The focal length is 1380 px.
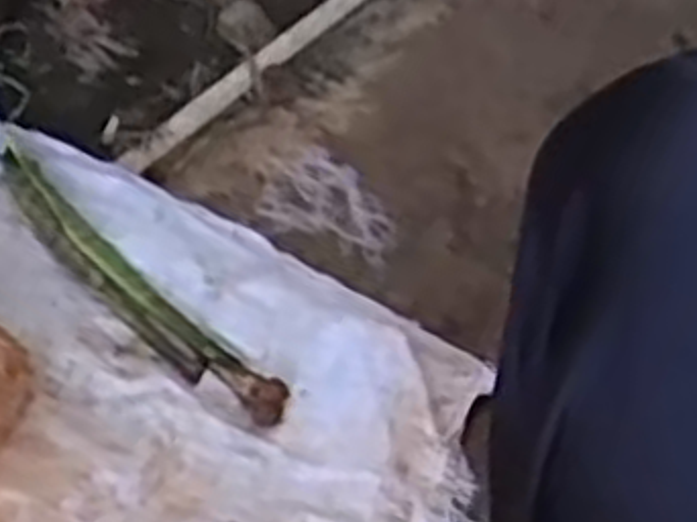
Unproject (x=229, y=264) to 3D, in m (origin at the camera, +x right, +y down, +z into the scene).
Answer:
(-0.085, 0.002, 0.975)

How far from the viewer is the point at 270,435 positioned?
0.903m

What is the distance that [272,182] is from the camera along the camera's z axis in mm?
1036

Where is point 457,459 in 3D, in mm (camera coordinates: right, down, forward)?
(66, 122, 868)

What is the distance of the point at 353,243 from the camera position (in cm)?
101.3

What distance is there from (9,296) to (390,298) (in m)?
0.269

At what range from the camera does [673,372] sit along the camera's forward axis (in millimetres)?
427

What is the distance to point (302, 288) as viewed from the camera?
3.128ft

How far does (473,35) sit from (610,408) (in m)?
0.774

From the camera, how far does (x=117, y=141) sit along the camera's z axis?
103.5 cm

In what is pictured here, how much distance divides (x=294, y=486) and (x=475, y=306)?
7.62 inches

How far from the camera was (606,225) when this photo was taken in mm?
433

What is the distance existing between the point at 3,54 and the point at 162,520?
437 mm

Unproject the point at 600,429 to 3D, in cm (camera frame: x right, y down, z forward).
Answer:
(7.5, 5.0, 42.9)

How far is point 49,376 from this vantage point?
90.4 centimetres

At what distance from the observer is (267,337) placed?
931 millimetres

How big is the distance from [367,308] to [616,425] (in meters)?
0.527
